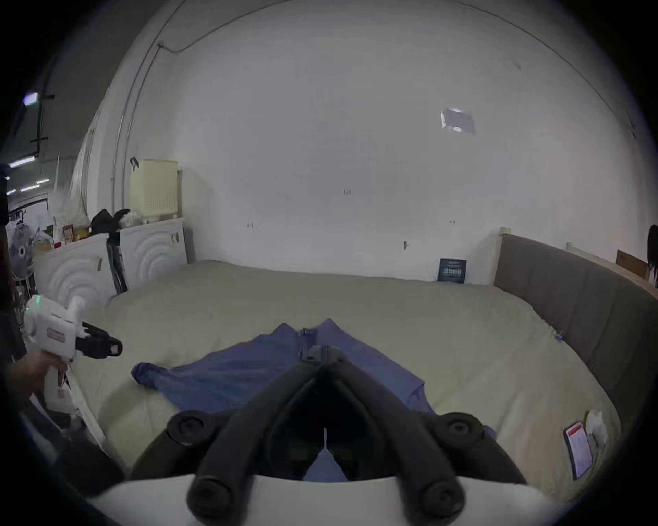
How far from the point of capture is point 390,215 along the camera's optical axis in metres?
1.014

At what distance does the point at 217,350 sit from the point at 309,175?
0.983 metres

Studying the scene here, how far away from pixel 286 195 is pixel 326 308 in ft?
2.452

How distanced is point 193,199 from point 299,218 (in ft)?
3.204

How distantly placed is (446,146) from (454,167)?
0.131 meters

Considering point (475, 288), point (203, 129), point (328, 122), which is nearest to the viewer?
point (475, 288)

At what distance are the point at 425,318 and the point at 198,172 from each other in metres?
1.769

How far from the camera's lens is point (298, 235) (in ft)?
3.796

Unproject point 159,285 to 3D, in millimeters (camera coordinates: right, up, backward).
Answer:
(-916, -120, -790)

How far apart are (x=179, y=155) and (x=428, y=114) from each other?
6.446 feet

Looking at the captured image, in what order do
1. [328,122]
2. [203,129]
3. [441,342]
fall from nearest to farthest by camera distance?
1. [441,342]
2. [328,122]
3. [203,129]

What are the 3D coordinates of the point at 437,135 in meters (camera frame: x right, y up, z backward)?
(0.607, 0.719, -0.824)

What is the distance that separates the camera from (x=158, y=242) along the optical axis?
1008 millimetres

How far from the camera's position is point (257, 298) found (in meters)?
0.756

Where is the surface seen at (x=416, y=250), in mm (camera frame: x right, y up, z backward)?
(495, 74, -1030)

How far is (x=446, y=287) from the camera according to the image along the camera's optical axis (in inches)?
34.92

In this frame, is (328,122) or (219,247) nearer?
(328,122)

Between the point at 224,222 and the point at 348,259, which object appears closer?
the point at 348,259

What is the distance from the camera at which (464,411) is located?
0.811ft

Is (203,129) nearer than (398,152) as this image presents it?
No

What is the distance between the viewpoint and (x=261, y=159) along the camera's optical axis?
108.7 centimetres

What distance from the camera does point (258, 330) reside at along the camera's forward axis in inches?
21.21

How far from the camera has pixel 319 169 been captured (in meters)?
1.029
